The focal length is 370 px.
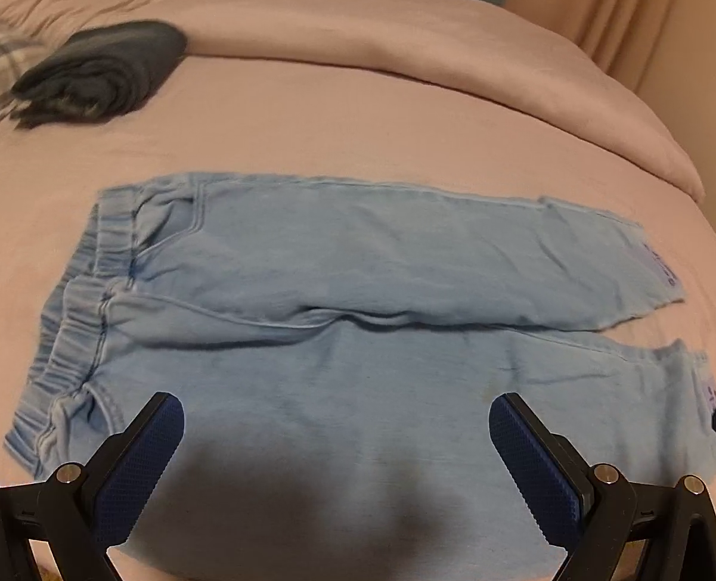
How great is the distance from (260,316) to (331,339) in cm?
4.8

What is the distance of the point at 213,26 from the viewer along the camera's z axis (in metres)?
0.453

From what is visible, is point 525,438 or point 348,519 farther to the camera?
point 348,519

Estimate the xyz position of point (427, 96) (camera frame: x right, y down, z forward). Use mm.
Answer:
(113, -304, 513)

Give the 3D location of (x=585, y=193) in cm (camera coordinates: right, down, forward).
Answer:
(33.4, -14.0, 44.9)

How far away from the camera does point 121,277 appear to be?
222 millimetres

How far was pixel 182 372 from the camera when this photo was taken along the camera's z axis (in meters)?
0.203

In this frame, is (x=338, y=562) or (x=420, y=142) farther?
(x=420, y=142)

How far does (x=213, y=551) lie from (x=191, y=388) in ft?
0.325

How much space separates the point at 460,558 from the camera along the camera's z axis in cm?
16.9

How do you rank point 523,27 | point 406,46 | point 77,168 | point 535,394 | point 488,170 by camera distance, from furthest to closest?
point 523,27 > point 406,46 > point 488,170 > point 77,168 > point 535,394

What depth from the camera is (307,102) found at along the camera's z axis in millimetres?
435

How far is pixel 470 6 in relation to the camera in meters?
0.825

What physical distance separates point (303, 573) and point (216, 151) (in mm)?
375

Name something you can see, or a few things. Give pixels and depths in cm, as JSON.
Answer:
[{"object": "elastic waistband", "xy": [82, 310], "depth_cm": 17.5}, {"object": "bed", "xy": [279, 131], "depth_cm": 38.2}, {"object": "dark folded garment", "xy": [107, 71], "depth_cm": 31.2}, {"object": "pink duvet", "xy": [369, 36], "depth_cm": 48.8}]

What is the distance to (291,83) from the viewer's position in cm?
46.3

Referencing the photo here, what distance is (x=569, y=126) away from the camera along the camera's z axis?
0.564 metres

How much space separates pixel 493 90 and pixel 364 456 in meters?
0.605
